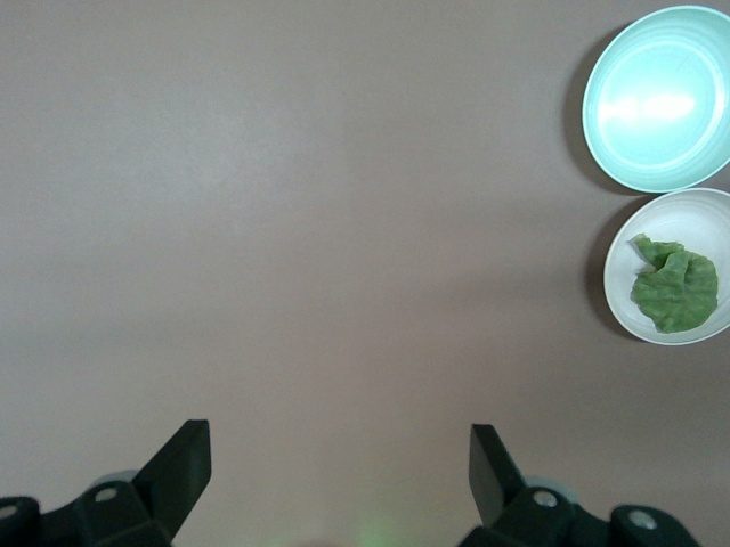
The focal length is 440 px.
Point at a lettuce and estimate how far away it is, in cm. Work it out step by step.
Location: (675, 292)
Opposite edges: (673, 242), (675, 332)
Size in the image = sqrt((675 - 673)^2 + (332 - 242)^2) = 90 px
Actual size: about 11.9 cm
Depth = focal length * actual size / size in the image = 440 * 11.9 / 90 = 58.2 cm
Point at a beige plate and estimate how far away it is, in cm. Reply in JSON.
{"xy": [684, 218], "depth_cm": 54.7}
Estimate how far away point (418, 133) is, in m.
0.53
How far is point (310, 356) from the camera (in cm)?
60.2
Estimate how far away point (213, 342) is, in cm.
59.9
